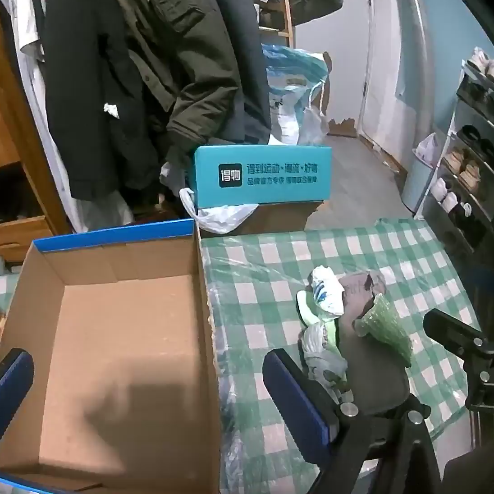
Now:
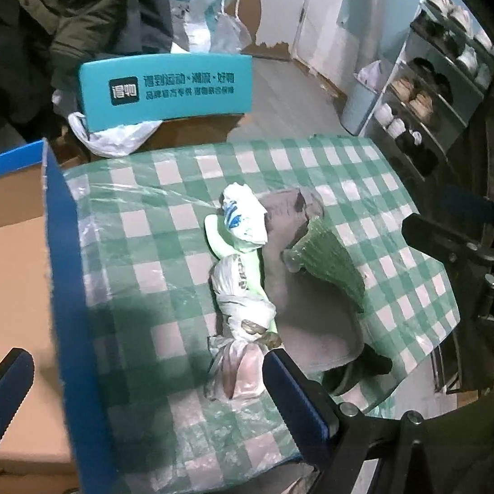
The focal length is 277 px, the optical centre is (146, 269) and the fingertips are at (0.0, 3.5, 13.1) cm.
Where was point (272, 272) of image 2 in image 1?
[345, 336]
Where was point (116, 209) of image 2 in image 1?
[231, 280]
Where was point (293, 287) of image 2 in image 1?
[360, 348]
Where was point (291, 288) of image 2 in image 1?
[359, 349]
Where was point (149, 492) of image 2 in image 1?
out of view
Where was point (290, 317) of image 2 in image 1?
[356, 370]
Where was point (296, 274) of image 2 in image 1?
[363, 338]
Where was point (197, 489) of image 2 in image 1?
out of view
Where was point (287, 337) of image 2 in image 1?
[354, 385]
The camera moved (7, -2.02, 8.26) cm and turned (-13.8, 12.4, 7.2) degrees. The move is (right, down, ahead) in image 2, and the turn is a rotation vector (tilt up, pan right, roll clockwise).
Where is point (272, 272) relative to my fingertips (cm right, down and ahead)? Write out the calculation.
Same point in image 1: (345, 336)
Lens distortion: too large to triangulate
Estimated depth ≈ 27.3 cm
Right of the camera ≈ 13.3 cm
Down from the camera ≈ 0.3 cm
From the fingertips = (right, down, depth) - fingertips = (13.3, 0.3, 27.3) - (0.0, 3.5, 13.1) = (13.3, -3.2, 14.2) cm
Is that point where the fingertips would close? no
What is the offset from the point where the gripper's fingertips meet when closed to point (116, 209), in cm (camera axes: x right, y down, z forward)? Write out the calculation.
Same point in image 1: (231, 280)
Lens distortion: too large to triangulate
Estimated depth ≈ 32.3 cm
Right of the camera = (x - centre x) × depth / focal length = (116 - 146) × 32.3 / 277 = -3.5 cm
Down from the camera = (y - centre y) × depth / focal length = (209 - 269) × 32.3 / 277 = -7.0 cm
From the fingertips = (right, down, depth) - fingertips = (-3.5, -7.0, 32.3) - (0.0, 3.5, 13.1) = (-3.5, -10.5, 19.2) cm
Is that point where the fingertips would close? no
